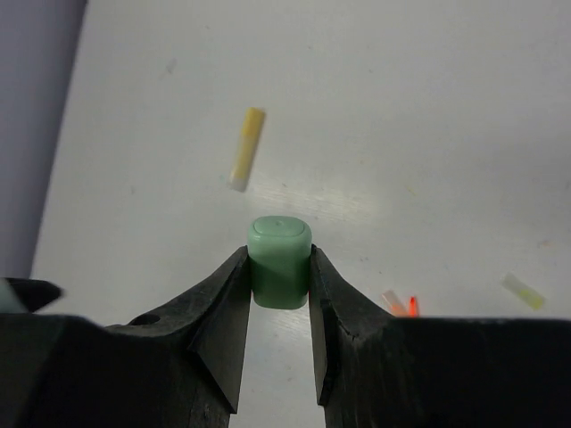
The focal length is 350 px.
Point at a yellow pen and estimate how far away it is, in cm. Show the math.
Position in the image: (246, 147)
Edges: (235, 190), (257, 108)
Apparent span = sqrt((257 - 235)^2 + (190 - 108)^2) = 85 px
Physical span: about 11.9 cm
Depth = focal length * physical span / apparent span = 350 * 11.9 / 85 = 49.0 cm
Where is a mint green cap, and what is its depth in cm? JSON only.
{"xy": [279, 259], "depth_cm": 12.3}
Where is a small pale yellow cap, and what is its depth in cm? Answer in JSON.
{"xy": [523, 291], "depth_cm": 36.1}
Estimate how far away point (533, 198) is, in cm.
36.6
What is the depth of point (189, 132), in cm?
54.9
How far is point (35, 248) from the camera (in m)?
0.706
